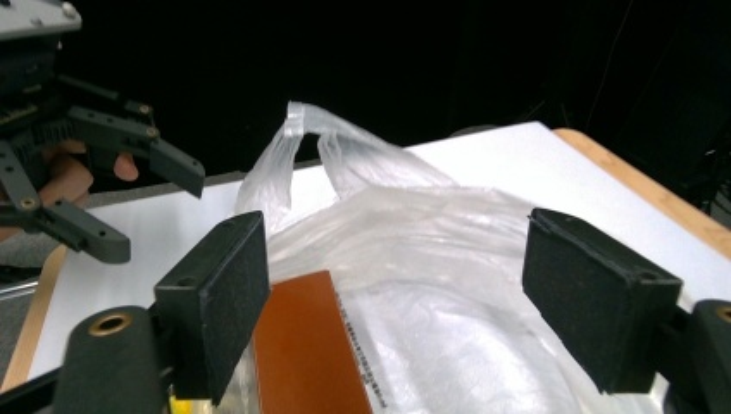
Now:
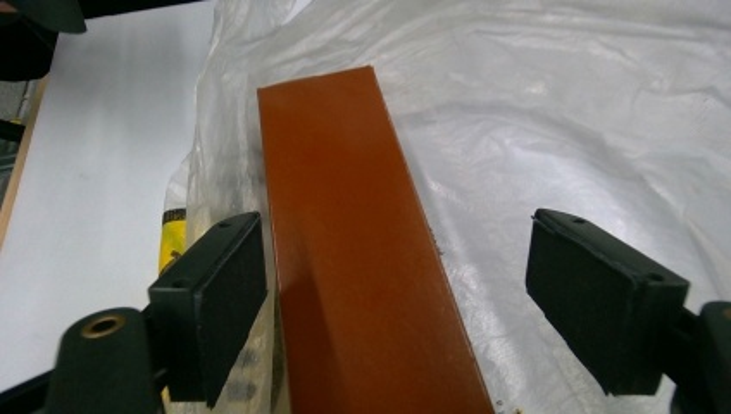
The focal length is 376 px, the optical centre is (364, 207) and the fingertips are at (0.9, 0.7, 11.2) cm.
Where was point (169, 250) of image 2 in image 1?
out of view
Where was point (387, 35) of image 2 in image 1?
[340, 245]
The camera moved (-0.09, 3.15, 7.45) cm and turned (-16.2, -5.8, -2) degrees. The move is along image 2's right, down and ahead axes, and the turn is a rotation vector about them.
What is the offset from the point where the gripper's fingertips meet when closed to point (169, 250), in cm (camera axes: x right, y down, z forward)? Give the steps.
Same point in image 1: out of view, so can't triangulate
Depth: about 14.8 cm
Right of the camera = (x - centre x) * depth / focal length = (169 - 364) * 14.8 / 376 = -7.7 cm
Down from the camera = (y - centre y) * depth / focal length = (250 - 207) * 14.8 / 376 = 1.7 cm
Offset = (right, down, depth) - fingertips = (-7.7, 1.7, 14.8) - (0.9, 0.7, 11.2) = (-8.6, 1.0, 3.6) cm
If I closed now, would that point be between the fingertips? no
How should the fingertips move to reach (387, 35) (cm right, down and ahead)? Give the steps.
Same point in image 1: (340, 245)
Lens distortion: small
With the camera's turn undone = (340, 245) rotated by (16.2, 5.8, 2) degrees = (379, 138)
Disparity in y = 138 - 35 = 103 px
Pixels from centre = 138 - 207 = -69 px
Depth = (focal length * move down - pixels from centre * move ahead) / disparity = (376 * 3.15 - (-69) * 7.45) / 103 = (1184.4 - (-514.05)) / 103 = 1698.45 / 103 = 16.5 cm
Right of the camera = (x - centre x) * depth / focal length = (387 - 364) * 16.5 / 376 = 1.0 cm
Down from the camera = (y - centre y) * depth / focal length = (35 - 207) * 16.5 / 376 = -7.5 cm
Offset = (right, down, depth) - fingertips = (1.0, -7.5, 16.5) - (0.9, 0.7, 11.2) = (0.1, -8.2, 5.3) cm
If I closed now, would that point be between the fingertips? no
